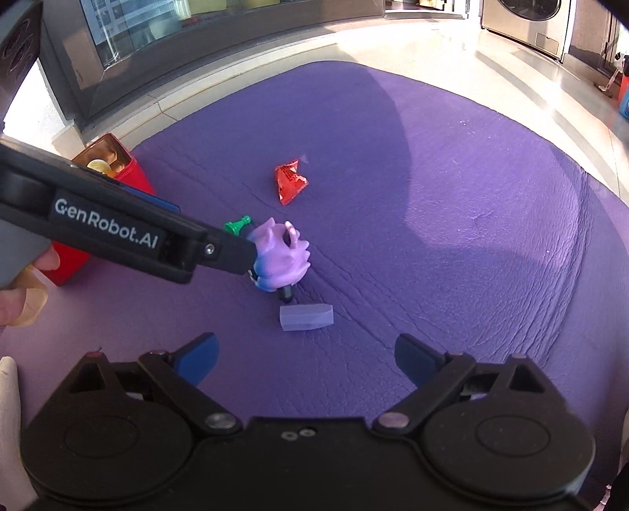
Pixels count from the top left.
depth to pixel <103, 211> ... 7.0 centimeters
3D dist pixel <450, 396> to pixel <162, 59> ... 83.3 centimeters
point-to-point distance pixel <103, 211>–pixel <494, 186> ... 36.0 centimeters
